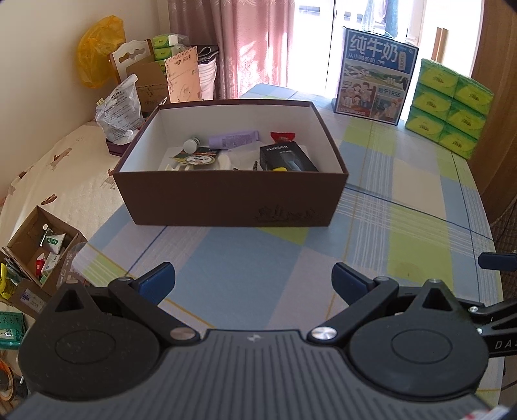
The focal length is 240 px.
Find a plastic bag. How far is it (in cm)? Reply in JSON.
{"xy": [119, 109], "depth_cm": 100.8}
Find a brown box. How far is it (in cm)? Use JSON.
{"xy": [231, 197], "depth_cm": 34.1}
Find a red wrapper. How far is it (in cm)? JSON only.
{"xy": [282, 136], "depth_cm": 49.3}
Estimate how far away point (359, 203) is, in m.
0.434
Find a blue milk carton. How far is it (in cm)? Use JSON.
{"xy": [374, 74], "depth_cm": 55.8}
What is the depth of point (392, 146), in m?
0.571
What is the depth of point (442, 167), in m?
0.519
